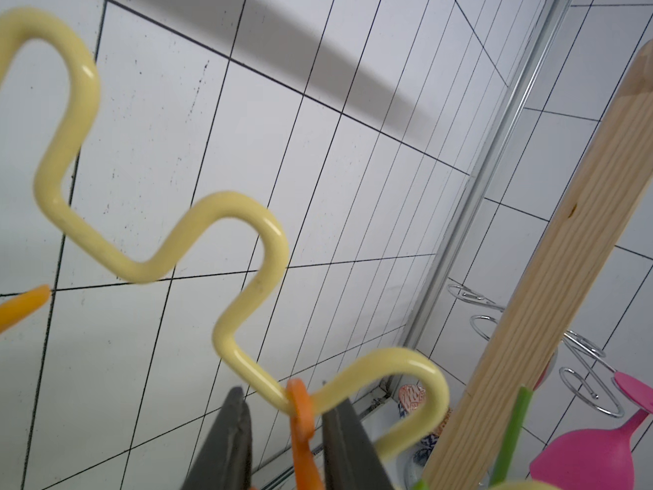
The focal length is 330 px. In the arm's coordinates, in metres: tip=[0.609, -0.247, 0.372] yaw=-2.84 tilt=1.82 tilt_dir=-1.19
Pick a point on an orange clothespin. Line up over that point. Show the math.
Orange clothespin: pixel (304, 467)
Going straight down, the gripper lands at: (279, 399)
Error right in the picture ~ 0.007 m
Error up in the picture ~ -0.017 m
Picture right, in the arm's axes = (cos(yaw), sin(yaw)) = (cos(-2.84), sin(-2.84)) = (-0.955, -0.297)
Picture up, in the arm's axes = (-sin(yaw), cos(yaw)) = (0.297, -0.955)
Move = error right * picture right + error up * picture up = 0.007 * (-0.955, -0.297) + (-0.017) * (0.297, -0.955) = (-0.012, 0.014) m
Goal = tip + move = (0.609, -0.247) + (-0.012, 0.014) = (0.597, -0.233) m
Distance to move = sqrt((-0.012)**2 + 0.014**2) = 0.018 m
Lined up to begin with (within 0.02 m)? 0.018 < 0.02, so yes
